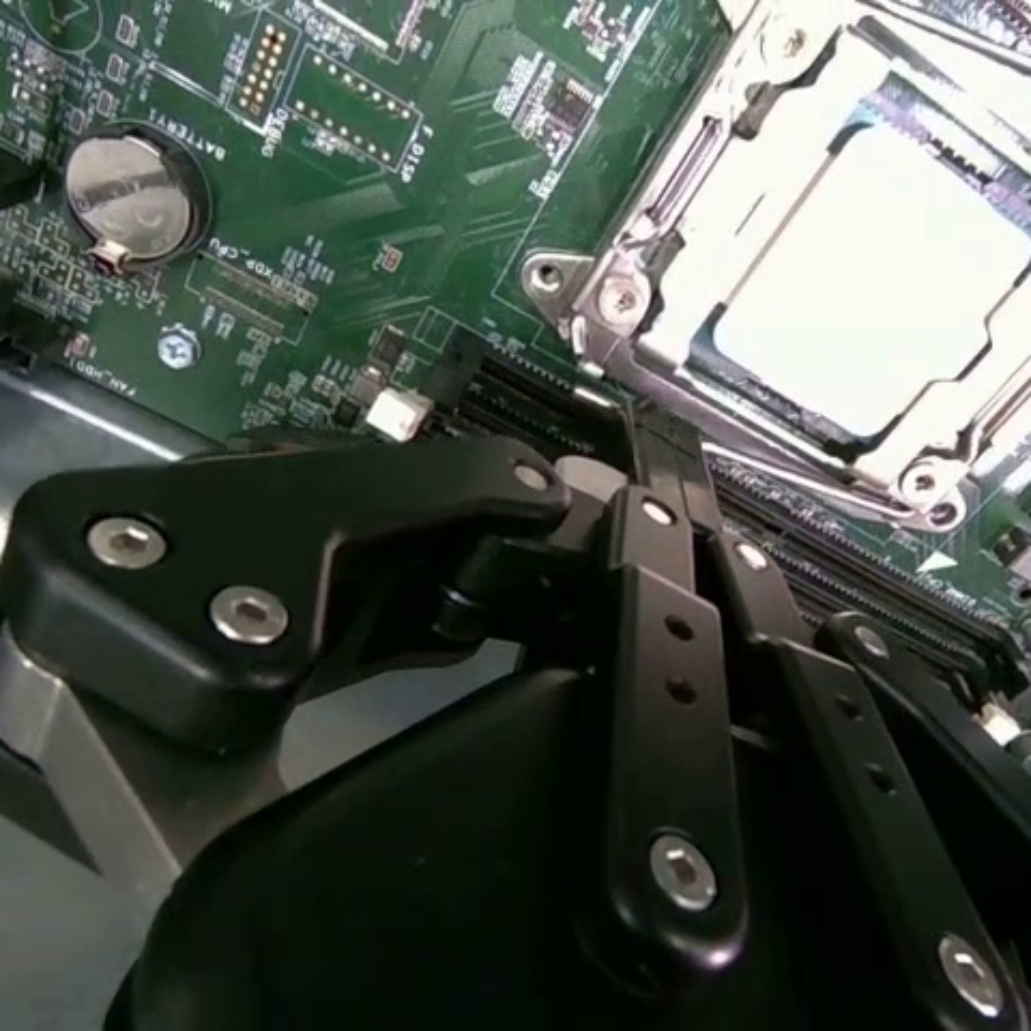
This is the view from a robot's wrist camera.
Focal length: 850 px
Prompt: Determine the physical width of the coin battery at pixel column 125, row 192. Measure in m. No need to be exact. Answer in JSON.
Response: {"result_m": 0.02}

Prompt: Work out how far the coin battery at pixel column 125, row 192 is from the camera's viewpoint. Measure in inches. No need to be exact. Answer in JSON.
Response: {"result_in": 5}

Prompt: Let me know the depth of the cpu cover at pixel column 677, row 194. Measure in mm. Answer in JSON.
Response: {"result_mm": 136}

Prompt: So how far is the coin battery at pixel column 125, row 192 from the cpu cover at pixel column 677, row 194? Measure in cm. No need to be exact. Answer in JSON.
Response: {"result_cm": 9}

